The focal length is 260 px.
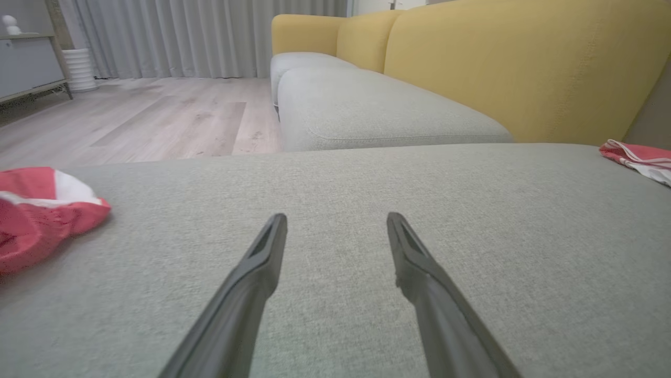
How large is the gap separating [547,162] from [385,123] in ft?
1.052

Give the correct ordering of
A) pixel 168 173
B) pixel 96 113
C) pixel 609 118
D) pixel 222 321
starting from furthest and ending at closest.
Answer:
pixel 96 113 > pixel 609 118 > pixel 168 173 > pixel 222 321

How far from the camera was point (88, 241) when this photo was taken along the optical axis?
18.9cm

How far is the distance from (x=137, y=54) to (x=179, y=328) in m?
3.907

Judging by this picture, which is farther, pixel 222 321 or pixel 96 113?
pixel 96 113

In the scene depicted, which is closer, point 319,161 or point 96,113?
point 319,161

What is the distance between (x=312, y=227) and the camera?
0.208m

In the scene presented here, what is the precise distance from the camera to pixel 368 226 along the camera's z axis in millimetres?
211

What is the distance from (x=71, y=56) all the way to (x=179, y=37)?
1084mm

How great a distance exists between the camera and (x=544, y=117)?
2.058 feet

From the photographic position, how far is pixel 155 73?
2979mm

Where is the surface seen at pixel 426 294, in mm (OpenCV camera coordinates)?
(26, 27, 73)

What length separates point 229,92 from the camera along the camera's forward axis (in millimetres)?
2435

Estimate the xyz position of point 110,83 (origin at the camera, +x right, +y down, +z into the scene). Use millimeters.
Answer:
(-2430, -1272, 2660)

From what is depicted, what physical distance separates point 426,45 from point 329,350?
126.5 centimetres

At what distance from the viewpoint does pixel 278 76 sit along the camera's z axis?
154.4cm

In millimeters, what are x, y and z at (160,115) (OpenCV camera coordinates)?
(-1194, -584, 1717)

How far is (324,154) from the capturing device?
35.3 cm

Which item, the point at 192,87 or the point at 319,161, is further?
the point at 192,87

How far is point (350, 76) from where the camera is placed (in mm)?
1068

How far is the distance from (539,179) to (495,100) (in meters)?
0.583

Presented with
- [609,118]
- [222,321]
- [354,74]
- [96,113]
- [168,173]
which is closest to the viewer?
[222,321]

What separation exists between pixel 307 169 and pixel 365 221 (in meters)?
0.117
